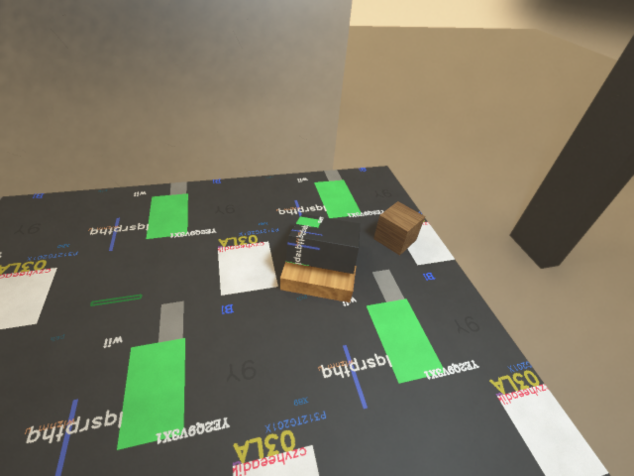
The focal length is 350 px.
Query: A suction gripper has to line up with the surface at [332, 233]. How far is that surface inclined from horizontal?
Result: 22 degrees.
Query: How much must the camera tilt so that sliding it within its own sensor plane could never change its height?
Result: 47 degrees.
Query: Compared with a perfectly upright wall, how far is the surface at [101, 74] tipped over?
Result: 0 degrees.
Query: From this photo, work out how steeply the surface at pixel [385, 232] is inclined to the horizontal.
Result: 90 degrees.
